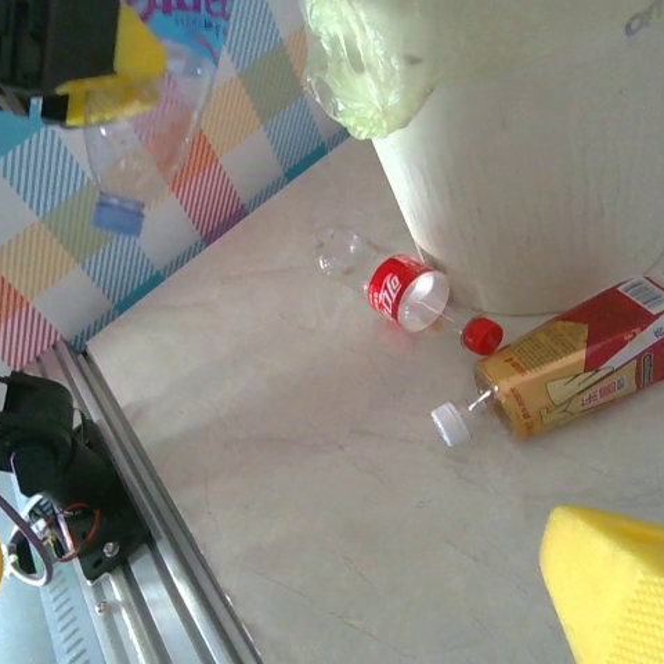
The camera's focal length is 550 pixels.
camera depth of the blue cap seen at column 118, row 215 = 33.4 cm
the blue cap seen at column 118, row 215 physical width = 2.0 cm
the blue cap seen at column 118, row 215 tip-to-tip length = 3.0 cm
